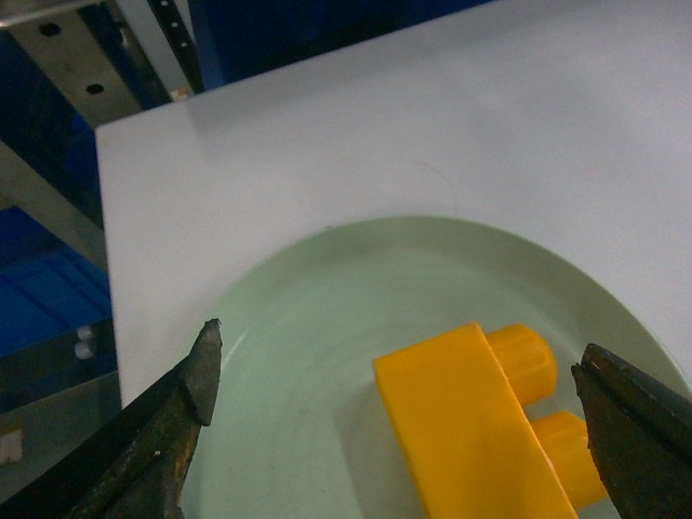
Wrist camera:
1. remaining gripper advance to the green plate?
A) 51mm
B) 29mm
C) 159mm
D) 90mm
B)
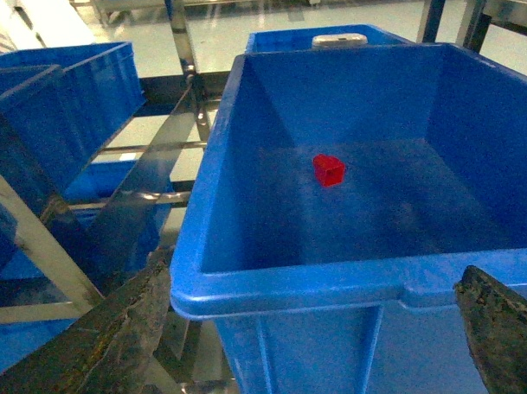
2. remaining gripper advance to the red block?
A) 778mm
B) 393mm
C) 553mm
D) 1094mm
B)
